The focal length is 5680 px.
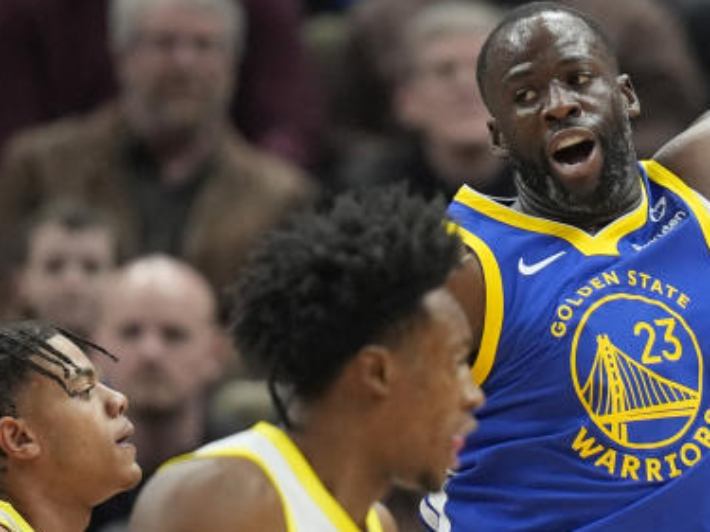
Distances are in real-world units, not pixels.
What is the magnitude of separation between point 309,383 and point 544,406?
1761 mm

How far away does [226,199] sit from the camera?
772 inches

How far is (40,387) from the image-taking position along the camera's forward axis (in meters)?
11.1

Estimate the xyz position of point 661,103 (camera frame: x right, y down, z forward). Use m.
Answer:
(1.10, -0.58, 20.37)

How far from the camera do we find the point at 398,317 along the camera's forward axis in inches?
389

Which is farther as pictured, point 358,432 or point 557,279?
point 557,279

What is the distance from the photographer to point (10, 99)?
21.5m

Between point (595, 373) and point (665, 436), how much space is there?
0.19 metres

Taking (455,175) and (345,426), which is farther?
(455,175)

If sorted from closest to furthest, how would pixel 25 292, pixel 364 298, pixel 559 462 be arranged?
pixel 364 298, pixel 559 462, pixel 25 292

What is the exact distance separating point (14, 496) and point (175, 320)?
6590 millimetres

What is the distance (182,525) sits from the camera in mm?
9337

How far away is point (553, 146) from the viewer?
11733mm

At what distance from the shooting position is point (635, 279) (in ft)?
38.5

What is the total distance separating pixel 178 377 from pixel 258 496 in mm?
8060

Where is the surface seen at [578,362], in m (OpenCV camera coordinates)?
(0.45, 0.20, 11.54)

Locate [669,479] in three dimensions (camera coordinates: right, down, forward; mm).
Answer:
(638, 434, 11516)

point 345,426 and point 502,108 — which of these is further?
point 502,108

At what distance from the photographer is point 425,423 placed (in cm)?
985

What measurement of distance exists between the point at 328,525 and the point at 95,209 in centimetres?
1004

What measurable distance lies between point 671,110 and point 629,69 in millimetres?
226

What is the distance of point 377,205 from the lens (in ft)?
33.3

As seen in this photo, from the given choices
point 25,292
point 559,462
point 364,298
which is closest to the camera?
point 364,298
